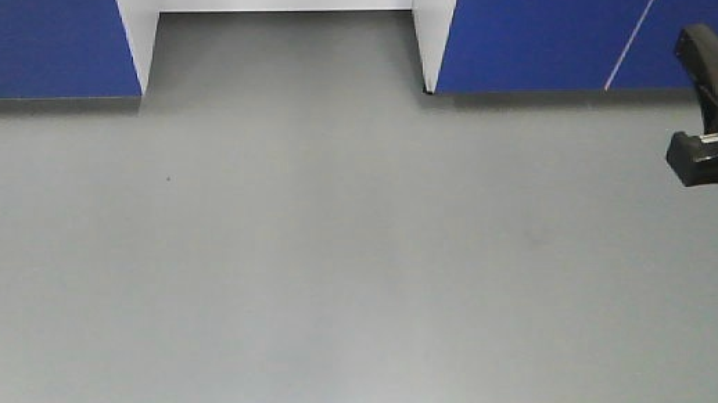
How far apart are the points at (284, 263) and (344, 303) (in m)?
0.147
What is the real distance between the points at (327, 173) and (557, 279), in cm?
52.6
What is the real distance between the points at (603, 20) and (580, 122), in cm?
31.9
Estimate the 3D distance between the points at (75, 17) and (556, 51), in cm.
100.7
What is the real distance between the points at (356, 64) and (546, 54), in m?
0.481
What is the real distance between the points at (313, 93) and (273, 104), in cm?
10.8
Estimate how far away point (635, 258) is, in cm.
138.8
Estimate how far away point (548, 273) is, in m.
1.385
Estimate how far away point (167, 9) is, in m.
1.787
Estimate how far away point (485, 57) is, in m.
1.454
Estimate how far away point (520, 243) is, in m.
1.433
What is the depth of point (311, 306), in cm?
134.7
